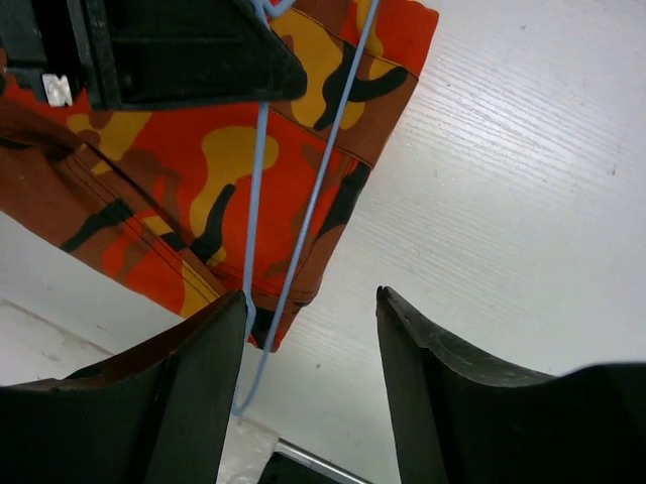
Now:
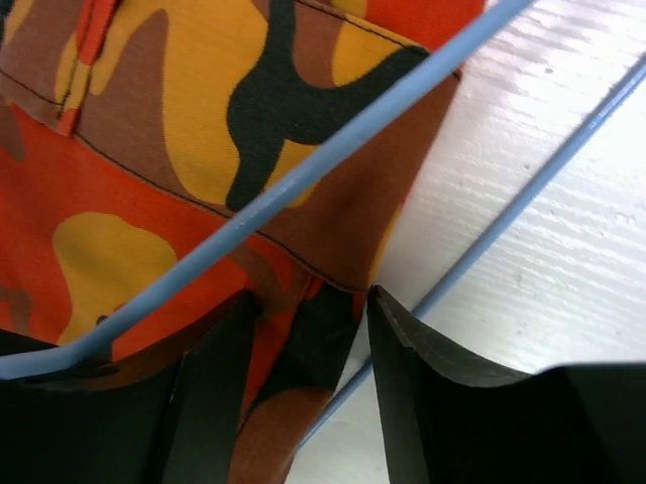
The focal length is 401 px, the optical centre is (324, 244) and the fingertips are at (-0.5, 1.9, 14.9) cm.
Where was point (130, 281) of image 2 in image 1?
[250, 163]
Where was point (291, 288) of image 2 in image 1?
[339, 171]
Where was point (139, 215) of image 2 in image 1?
[266, 128]
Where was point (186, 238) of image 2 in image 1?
[290, 142]
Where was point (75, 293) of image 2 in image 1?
[211, 172]
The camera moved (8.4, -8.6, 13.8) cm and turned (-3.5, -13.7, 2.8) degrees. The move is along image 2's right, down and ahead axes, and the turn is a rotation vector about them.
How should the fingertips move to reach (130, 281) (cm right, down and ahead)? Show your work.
Match in image 1: (250, 163)
Lens distortion: small
With the camera's turn undone = (250, 163) rotated by (3.5, 13.7, -2.8) degrees = (342, 140)
Parallax in x = 342 - 130 = 212 px
Pixels from centre = 342 - 324 = 18 px
Depth = (focal length × move right - pixels from centre × move ahead) / parallax = (401 × 8.4 - 18 × 13.8) / 212 = (3368.4 - 248.4) / 212 = 3120 / 212 = 14.7 cm
Right of the camera = (x - centre x) × depth / focal length = (130 - 324) × 14.7 / 401 = -7.1 cm
Down from the camera = (y - centre y) × depth / focal length = (281 - 244) × 14.7 / 401 = 1.4 cm
Offset = (right, down, depth) - fingertips = (-7.1, 1.4, 14.7) - (-0.5, 1.9, 14.9) = (-6.6, -0.5, -0.2) cm
Between the fingers? no
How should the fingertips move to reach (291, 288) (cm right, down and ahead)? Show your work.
Match in image 1: (339, 171)
Lens distortion: small
With the camera's turn undone = (339, 171) rotated by (3.5, 13.7, -2.8) degrees = (434, 139)
Parallax in y = 139 - 288 = -149 px
Pixels from centre = 139 - 244 = -105 px
Depth = (focal length × move down - pixels from centre × move ahead) / parallax = (401 × (-8.6) - (-105) × 13.8) / (-149) = (-3448.6 - (-1449)) / (-149) = -1999.6 / (-149) = 13.4 cm
Right of the camera = (x - centre x) × depth / focal length = (291 - 324) × 13.4 / 401 = -1.1 cm
Down from the camera = (y - centre y) × depth / focal length = (288 - 244) × 13.4 / 401 = 1.5 cm
Offset = (right, down, depth) - fingertips = (-1.1, 1.5, 13.4) - (-0.5, 1.9, 14.9) = (-0.6, -0.4, -1.5) cm
Between the fingers? maybe
